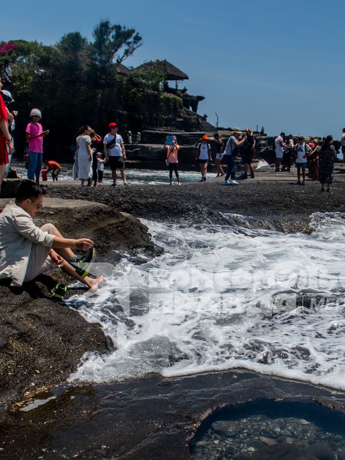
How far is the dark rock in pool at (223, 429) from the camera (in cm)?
320.7
